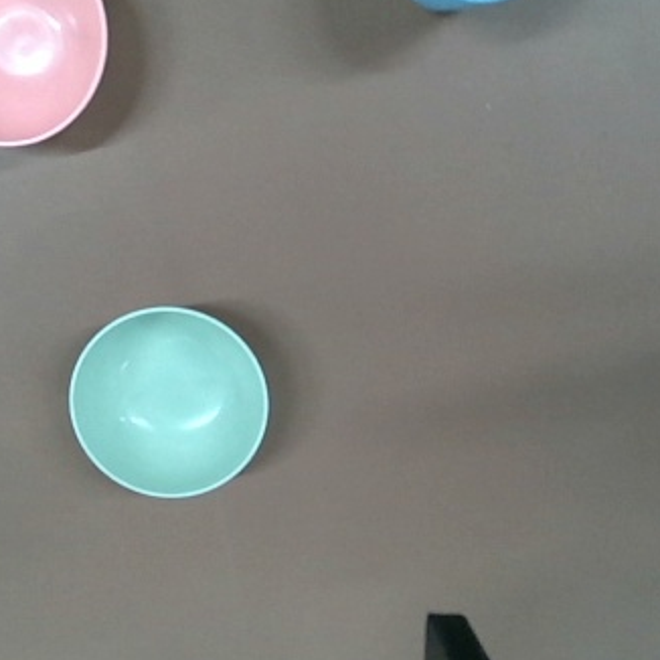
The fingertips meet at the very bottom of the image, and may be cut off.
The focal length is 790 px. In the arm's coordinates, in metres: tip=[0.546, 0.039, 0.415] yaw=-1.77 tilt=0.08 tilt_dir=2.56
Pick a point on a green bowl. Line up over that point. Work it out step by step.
Green bowl: pixel (165, 387)
Going straight down, the gripper lands at: (251, 316)
Gap right in the image ≈ -0.066 m
Gap up in the image ≈ -0.053 m
Image right, in the arm's axes = (cos(yaw), sin(yaw)) = (cos(-1.77), sin(-1.77)) = (-0.198, -0.980)
Image up, in the arm's axes = (-sin(yaw), cos(yaw)) = (0.980, -0.198)
Move = gap right * image right + gap up * image up = -0.066 * (-0.198, -0.980) + (-0.053) * (0.980, -0.198) = (-0.039, 0.075) m
New position = tip + move = (0.546, 0.039) + (-0.039, 0.075) = (0.507, 0.114) m
Length of the move = sqrt((-0.039)^2 + 0.075^2) = 0.085 m
Lined up to begin with (within 0.02 m)? 0.085 >= 0.02, so no
